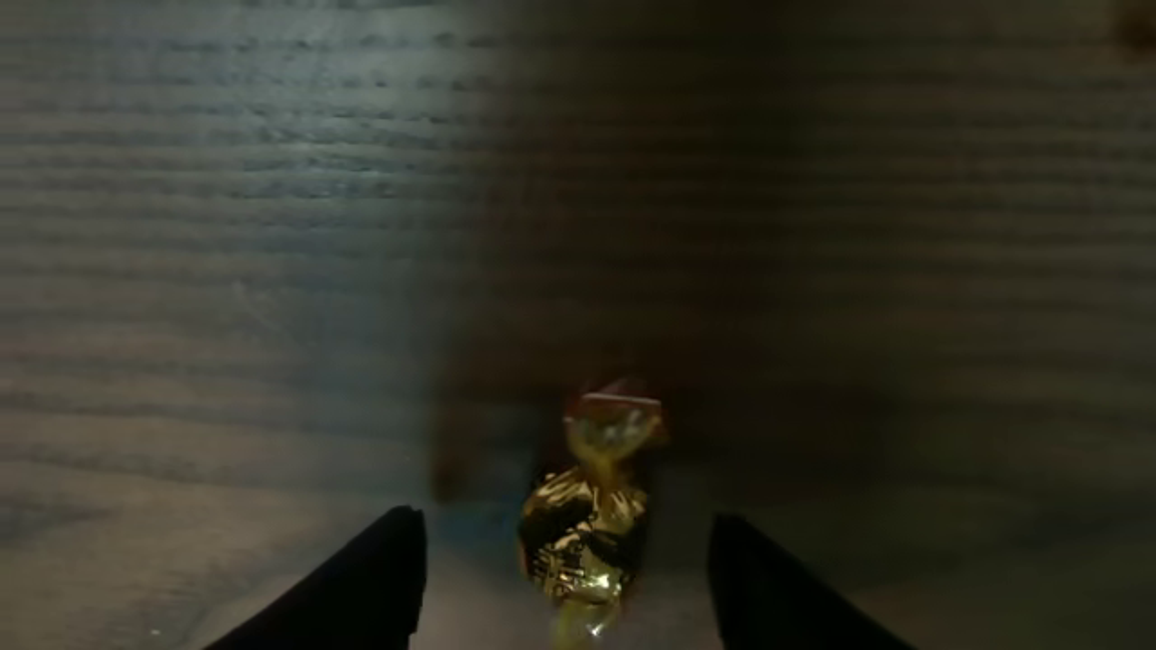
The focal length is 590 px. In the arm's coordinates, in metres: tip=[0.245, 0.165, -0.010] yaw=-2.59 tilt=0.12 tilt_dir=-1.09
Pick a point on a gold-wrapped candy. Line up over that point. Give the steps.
Gold-wrapped candy: pixel (584, 511)
Going straight down, the gripper lands at: (576, 512)
Error right in the image ≈ 0.001 m
Error up in the image ≈ 0.008 m
Image right, in the arm's axes = (cos(yaw), sin(yaw)) = (cos(-2.59), sin(-2.59)) = (-0.852, -0.524)
Image up, in the arm's axes = (-sin(yaw), cos(yaw)) = (0.524, -0.852)
Move = error right * image right + error up * image up = 0.001 * (-0.852, -0.524) + 0.008 * (0.524, -0.852) = (0.003, -0.007) m
Target = tip + move = (0.245, 0.165) + (0.003, -0.007) = (0.248, 0.158) m
Length of the move = sqrt(0.003^2 + (-0.007)^2) = 0.008 m
Already lined up (within 0.02 m)? 0.008 < 0.02, so yes
